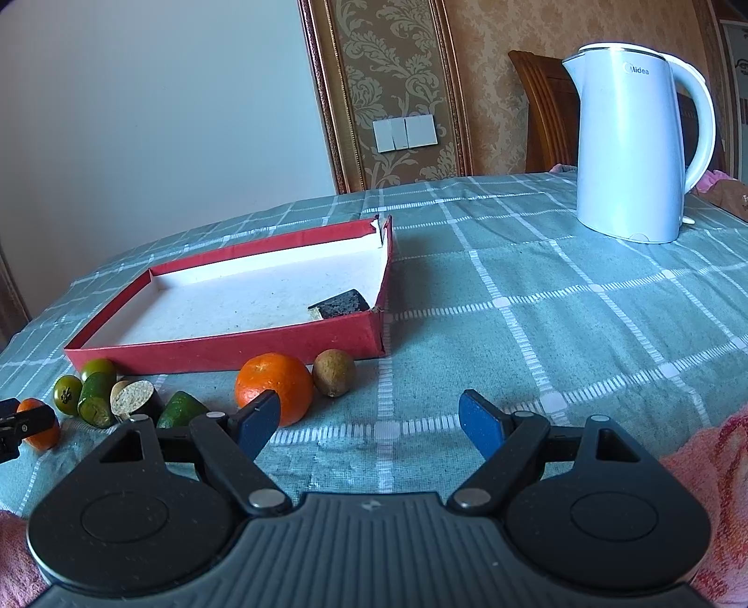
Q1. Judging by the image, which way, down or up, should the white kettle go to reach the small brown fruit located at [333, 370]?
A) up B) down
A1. B) down

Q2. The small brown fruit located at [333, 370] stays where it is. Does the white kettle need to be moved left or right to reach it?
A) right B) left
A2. B) left

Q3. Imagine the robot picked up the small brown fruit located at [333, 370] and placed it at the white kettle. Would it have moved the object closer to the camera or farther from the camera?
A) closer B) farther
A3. B) farther

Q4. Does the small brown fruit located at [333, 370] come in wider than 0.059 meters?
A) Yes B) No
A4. B) No

